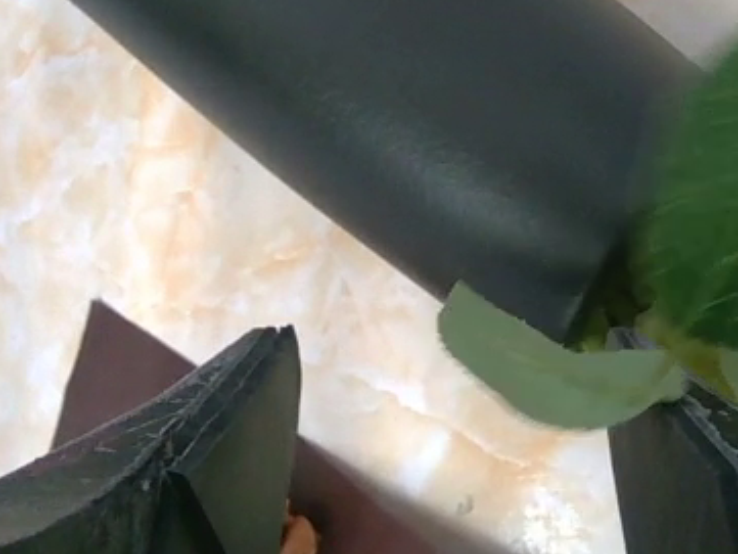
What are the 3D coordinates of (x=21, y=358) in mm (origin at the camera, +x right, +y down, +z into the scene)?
(-148, 35, 402)

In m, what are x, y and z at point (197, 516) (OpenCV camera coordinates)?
(-0.017, 0.025, 0.096)

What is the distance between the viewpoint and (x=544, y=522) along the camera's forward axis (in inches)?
9.34

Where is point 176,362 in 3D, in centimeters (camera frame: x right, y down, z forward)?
(-6.9, 3.1, 33.7)

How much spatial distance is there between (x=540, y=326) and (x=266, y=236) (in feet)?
0.51

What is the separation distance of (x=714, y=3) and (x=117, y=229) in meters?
0.25

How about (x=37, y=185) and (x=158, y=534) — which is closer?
(x=158, y=534)

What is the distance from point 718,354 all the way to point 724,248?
20 mm

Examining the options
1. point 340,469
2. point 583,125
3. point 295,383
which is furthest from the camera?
point 340,469

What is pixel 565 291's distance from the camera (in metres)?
0.17

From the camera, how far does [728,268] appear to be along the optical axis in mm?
122

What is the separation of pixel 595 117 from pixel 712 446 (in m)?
0.10

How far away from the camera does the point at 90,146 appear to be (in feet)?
1.26

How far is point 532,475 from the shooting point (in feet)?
0.79

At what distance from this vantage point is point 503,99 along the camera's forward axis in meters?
0.18

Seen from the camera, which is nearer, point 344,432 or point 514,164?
point 514,164

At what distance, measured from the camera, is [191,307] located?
1.098 feet

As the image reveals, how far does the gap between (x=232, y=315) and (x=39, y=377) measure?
0.389 feet

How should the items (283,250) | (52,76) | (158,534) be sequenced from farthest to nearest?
(52,76)
(283,250)
(158,534)

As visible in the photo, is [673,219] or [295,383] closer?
[673,219]

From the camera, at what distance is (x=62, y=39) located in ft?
1.32

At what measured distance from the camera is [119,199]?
0.37 metres
